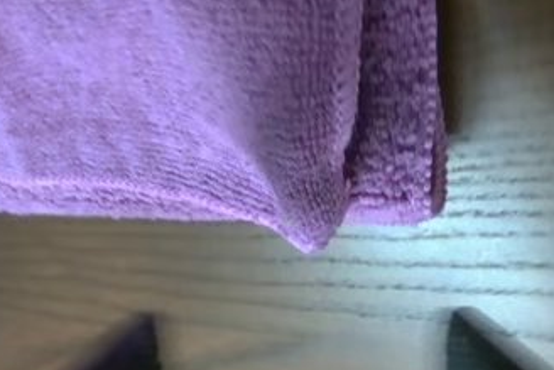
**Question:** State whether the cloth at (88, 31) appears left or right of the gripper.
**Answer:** left

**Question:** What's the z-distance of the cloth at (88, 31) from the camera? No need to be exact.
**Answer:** 12 cm

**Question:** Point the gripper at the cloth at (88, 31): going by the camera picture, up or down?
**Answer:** up

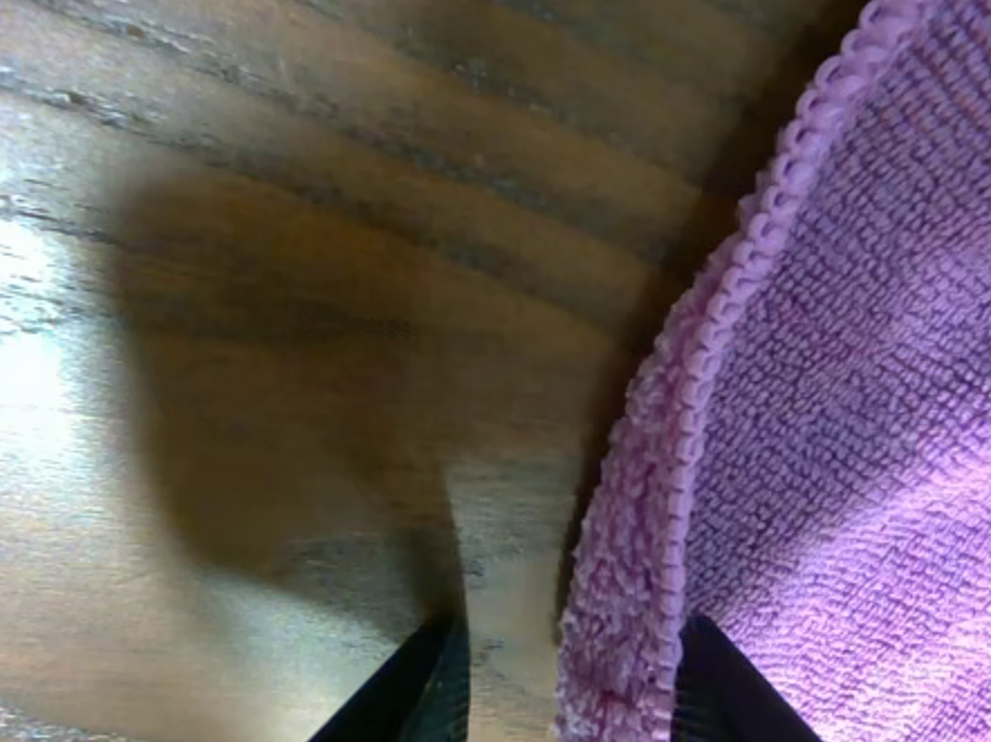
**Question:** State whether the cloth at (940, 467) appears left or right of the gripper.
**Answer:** right

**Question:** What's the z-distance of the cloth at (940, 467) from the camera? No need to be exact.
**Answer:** 9 cm

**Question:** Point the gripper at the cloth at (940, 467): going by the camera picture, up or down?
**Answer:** up

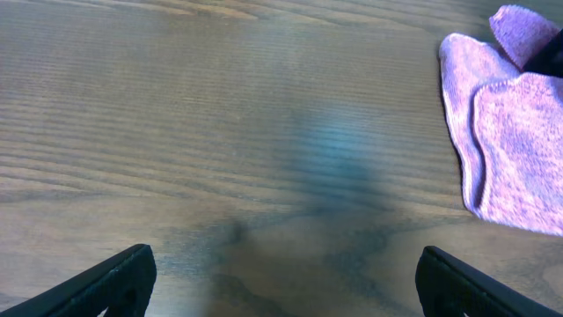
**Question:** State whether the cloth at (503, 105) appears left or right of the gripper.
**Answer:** right

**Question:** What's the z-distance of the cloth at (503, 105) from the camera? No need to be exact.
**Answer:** 23 cm

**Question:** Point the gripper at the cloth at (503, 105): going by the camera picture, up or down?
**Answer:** up

